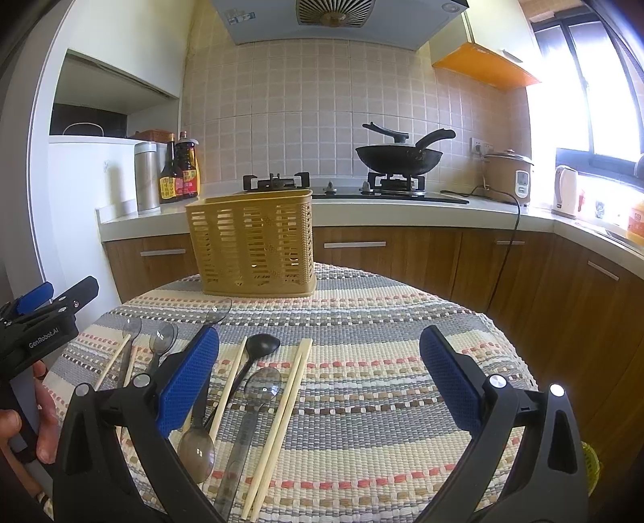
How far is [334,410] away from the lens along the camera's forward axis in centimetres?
17.9

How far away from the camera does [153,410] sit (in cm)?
5.4

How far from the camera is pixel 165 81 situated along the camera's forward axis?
66.4cm

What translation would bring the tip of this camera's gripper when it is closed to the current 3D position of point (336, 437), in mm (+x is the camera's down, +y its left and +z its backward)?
(97, -10, -25)

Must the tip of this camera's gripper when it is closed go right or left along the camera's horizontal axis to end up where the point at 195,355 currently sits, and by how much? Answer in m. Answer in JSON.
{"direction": "left", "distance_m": 0.051}

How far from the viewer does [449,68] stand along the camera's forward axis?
33.21 inches

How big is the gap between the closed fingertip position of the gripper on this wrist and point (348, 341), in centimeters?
14.5

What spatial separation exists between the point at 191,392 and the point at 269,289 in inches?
10.96

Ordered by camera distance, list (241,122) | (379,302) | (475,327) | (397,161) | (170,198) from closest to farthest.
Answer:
1. (475,327)
2. (379,302)
3. (397,161)
4. (170,198)
5. (241,122)

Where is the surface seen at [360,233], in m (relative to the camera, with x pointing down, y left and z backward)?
(-0.063, -0.086, -0.545)

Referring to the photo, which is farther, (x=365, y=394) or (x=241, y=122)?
(x=241, y=122)

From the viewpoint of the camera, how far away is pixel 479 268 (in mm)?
615

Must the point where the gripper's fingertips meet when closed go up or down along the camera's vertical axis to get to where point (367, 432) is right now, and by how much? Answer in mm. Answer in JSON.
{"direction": "down", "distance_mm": 95}

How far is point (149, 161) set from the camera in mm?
506

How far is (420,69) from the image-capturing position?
34.35 inches

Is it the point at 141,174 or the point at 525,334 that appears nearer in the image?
the point at 141,174

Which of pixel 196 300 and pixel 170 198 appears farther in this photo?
pixel 170 198

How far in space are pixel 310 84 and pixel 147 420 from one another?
1180mm

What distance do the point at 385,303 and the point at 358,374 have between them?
0.438ft

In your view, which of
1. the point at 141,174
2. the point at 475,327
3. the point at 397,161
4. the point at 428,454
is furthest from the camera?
the point at 397,161

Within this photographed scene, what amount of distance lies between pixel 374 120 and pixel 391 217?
701mm

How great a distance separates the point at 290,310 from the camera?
1.059 ft

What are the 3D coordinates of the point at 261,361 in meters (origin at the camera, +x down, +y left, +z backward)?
(0.102, 0.062, -0.235)

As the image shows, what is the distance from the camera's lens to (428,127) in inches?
38.83

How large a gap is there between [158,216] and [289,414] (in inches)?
20.57

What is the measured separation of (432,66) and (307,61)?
2.071ft

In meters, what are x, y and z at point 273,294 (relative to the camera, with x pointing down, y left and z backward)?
(0.047, 0.069, -0.354)
